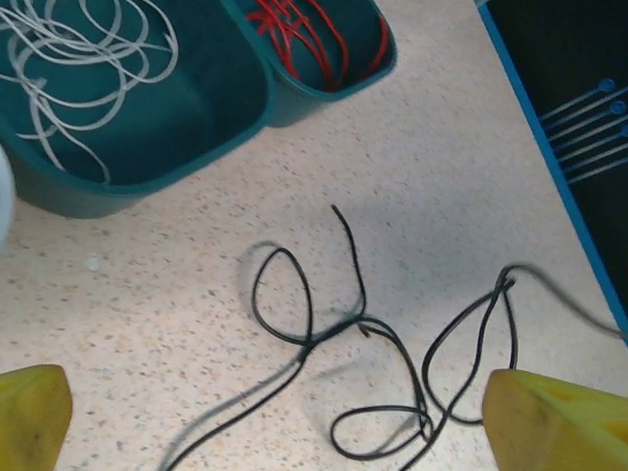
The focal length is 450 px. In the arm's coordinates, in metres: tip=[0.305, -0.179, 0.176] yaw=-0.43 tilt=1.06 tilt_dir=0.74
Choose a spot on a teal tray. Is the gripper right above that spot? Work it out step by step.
Teal tray: pixel (175, 124)
Going straight down, the gripper lands at: (84, 422)
Offset right in the image ≈ 0.023 m
Offset up in the image ≈ 0.185 m
Image right, in the arm's axes = (cos(yaw), sin(yaw)) = (cos(-0.43), sin(-0.43)) = (0.909, -0.417)
Image up, in the arm's axes = (-sin(yaw), cos(yaw)) = (0.417, 0.909)
Move = offset right · image right + offset up · image up = 0.023 · (0.909, -0.417) + 0.185 · (0.417, 0.909) = (0.098, 0.159) m
New position = tip + move = (0.305, -0.179) + (0.098, 0.159) = (0.403, -0.020) m
Distance to move = √(0.098² + 0.159²) = 0.187 m
Lined up (within 0.02 m)? 0.187 ≥ 0.02, so no
